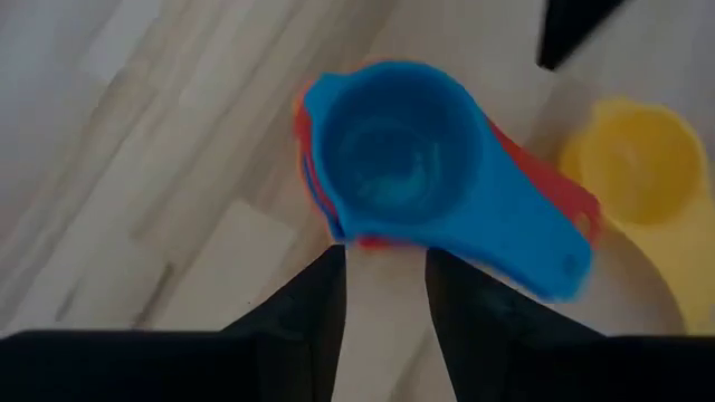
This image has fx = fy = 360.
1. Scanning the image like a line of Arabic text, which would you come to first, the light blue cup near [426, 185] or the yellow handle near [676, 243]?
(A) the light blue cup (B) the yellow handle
(B) the yellow handle
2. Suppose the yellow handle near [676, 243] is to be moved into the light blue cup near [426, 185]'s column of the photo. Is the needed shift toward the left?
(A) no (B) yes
(B) yes
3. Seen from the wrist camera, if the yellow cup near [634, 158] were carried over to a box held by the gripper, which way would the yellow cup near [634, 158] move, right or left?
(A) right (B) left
(B) left
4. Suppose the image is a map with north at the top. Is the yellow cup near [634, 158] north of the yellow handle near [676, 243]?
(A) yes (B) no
(A) yes
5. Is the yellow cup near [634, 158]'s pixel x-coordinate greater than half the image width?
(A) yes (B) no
(A) yes
